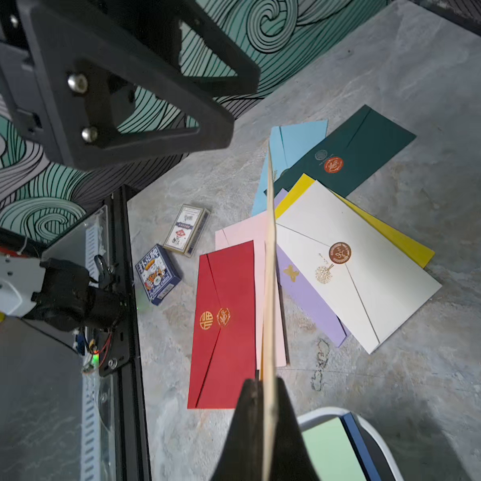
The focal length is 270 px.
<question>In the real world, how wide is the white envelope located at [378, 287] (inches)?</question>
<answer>Approx. 4.3 inches</answer>
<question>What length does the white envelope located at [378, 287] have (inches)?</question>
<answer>Approx. 9.1 inches</answer>
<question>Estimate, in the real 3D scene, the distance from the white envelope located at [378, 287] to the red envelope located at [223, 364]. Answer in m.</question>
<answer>Approx. 0.228 metres</answer>
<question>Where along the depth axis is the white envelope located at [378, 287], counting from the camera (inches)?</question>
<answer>Approx. 13.1 inches</answer>
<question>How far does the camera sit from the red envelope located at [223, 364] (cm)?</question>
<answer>Approx. 37.8 centimetres</answer>
